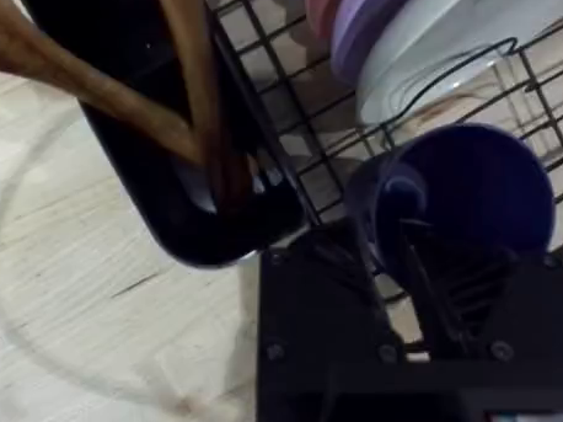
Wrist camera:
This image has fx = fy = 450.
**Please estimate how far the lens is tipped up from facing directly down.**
10°.

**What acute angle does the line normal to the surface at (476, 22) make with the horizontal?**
21°.

